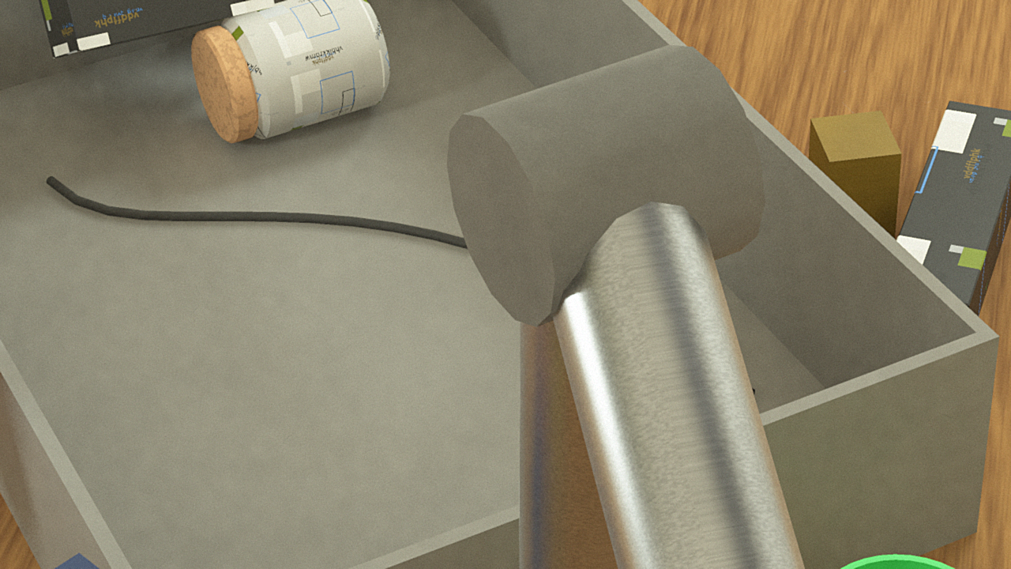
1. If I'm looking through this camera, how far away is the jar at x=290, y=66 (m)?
around 1.44 m
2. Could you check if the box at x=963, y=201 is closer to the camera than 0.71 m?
no
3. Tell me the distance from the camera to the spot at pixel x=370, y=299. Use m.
around 1.36 m
